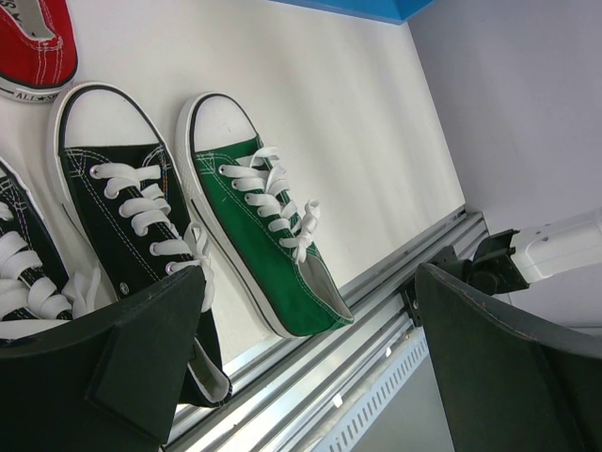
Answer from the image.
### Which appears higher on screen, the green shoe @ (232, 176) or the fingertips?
the green shoe @ (232, 176)

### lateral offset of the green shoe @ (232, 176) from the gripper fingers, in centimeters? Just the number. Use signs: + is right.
-6.7

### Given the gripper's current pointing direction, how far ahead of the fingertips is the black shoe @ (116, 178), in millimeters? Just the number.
101

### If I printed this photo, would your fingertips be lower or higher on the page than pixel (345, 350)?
higher

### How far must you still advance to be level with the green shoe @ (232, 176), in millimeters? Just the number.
162

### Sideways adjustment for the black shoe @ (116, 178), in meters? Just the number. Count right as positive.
-0.130

